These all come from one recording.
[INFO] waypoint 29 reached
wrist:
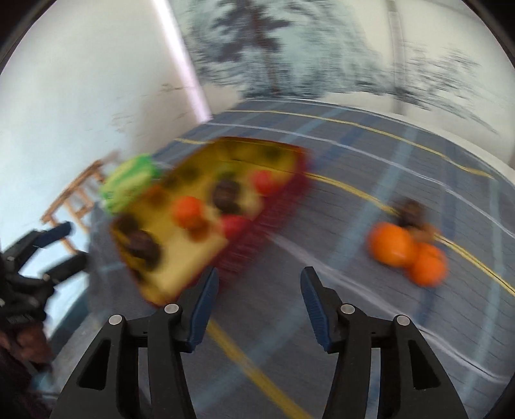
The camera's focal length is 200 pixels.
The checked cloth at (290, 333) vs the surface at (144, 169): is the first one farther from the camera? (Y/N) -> N
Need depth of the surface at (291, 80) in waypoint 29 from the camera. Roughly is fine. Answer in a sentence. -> The distance between the camera and the surface at (291, 80) in waypoint 29 comes out to 629 mm.
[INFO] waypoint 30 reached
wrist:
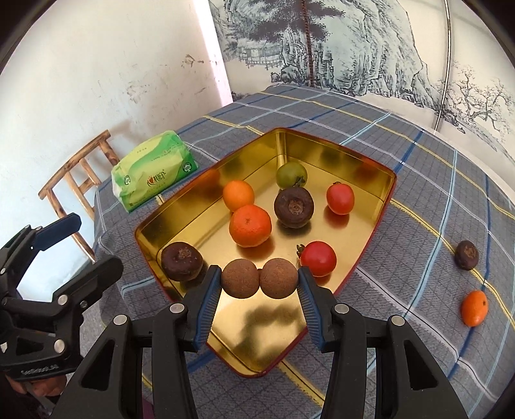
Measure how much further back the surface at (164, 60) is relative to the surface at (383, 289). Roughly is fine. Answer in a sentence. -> Relative to the camera, the surface at (164, 60) is deeper than the surface at (383, 289) by 492 mm.
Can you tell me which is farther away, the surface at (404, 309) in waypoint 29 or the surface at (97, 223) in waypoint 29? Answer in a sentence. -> For the surface at (404, 309) in waypoint 29 versus the surface at (97, 223) in waypoint 29, the deeper object is the surface at (97, 223) in waypoint 29.
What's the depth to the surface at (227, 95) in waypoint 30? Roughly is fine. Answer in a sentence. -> In camera coordinates, the surface at (227, 95) in waypoint 30 has a depth of 950 mm.
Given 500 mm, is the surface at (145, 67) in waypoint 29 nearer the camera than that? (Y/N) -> N
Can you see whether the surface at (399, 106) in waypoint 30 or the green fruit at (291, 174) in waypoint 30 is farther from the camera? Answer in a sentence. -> Of the two, the surface at (399, 106) in waypoint 30 and the green fruit at (291, 174) in waypoint 30, the farther is the surface at (399, 106) in waypoint 30.
